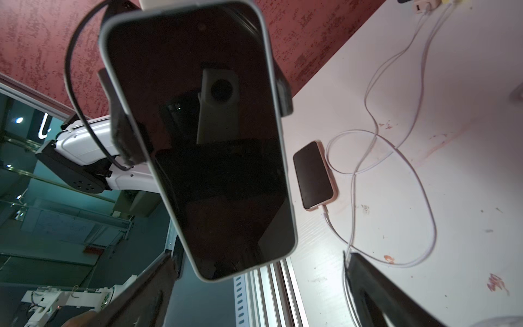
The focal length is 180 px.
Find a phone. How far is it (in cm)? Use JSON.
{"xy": [318, 191], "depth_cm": 37.1}
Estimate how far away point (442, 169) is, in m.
0.25
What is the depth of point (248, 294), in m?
0.40
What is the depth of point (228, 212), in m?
0.12
